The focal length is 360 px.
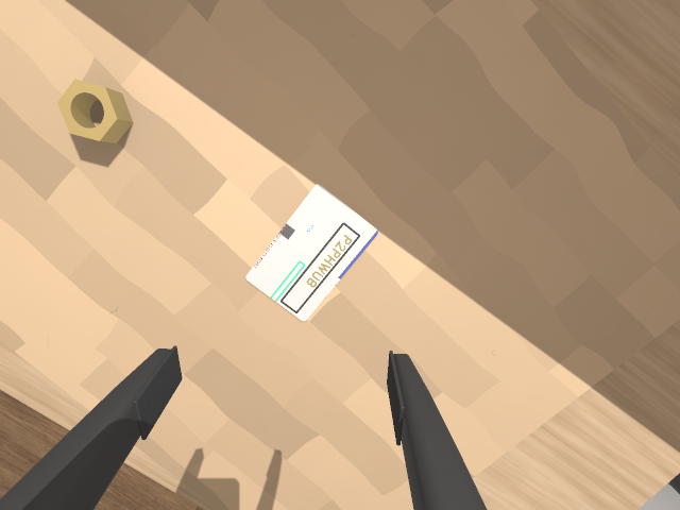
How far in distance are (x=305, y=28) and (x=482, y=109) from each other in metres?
0.122

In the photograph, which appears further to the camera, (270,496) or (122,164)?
(270,496)

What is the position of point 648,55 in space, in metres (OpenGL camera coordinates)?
(0.189, 0.122, -0.222)

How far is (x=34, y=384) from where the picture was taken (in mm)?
282

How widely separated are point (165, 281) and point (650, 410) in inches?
14.77

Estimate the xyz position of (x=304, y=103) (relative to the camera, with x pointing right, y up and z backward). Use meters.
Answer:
(-0.023, 0.097, -0.233)

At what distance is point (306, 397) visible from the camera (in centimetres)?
27.9

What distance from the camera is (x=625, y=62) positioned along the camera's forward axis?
22.4 centimetres

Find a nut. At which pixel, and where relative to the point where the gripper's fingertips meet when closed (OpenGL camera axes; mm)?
[81,112], offset (-150, 118, -138)

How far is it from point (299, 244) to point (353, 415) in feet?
0.461

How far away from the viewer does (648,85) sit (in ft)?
0.742

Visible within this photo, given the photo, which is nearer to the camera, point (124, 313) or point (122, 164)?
point (122, 164)

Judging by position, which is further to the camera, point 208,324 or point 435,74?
point 208,324

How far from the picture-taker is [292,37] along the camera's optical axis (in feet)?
0.737

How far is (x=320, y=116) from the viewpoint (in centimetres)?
23.4

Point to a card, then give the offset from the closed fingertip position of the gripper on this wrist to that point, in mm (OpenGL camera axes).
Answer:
[311,253], offset (-6, 29, -162)

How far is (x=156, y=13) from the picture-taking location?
22.3 cm

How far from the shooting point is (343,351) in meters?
0.270

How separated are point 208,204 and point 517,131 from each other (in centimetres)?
21.0
